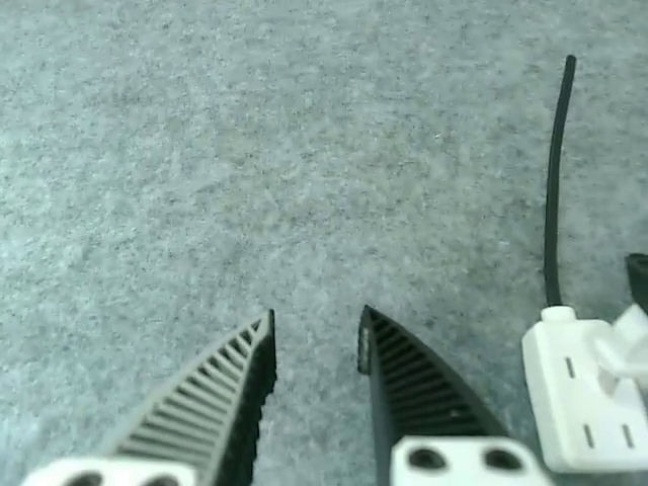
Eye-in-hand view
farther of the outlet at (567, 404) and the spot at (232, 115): the spot at (232, 115)
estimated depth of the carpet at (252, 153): 20cm
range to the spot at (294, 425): 16cm
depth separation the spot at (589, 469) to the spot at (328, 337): 3cm
